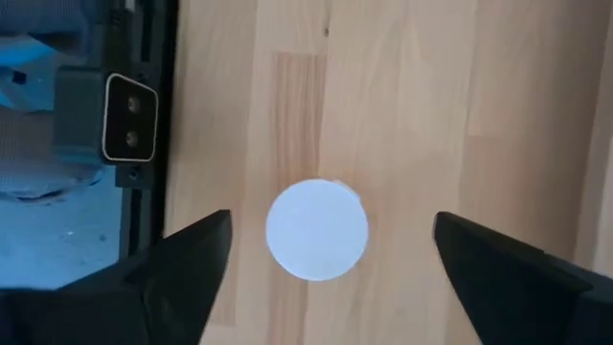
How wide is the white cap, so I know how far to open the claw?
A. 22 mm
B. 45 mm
B
